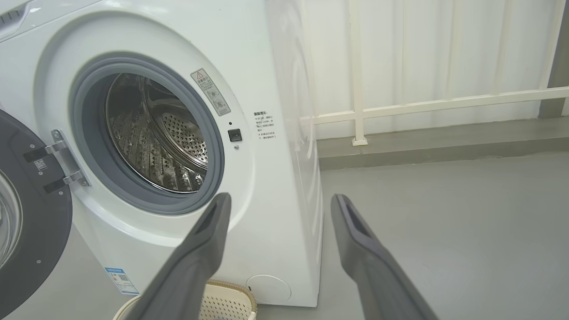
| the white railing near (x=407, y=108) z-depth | 111 cm |
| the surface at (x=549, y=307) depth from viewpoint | 51 cm |
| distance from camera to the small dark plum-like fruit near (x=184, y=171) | No small dark plum-like fruit visible |
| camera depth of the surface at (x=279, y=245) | 50 cm |
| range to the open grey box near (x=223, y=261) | Open grey box not found |
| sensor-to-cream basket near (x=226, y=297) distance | 55 cm |
